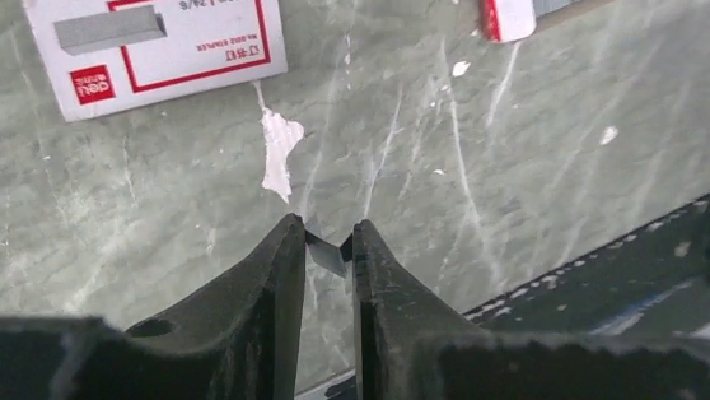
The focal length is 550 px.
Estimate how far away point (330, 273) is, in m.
0.242
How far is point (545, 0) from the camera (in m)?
0.225
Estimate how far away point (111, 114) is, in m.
0.178
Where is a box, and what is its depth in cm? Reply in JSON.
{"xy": [160, 31], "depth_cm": 15.9}
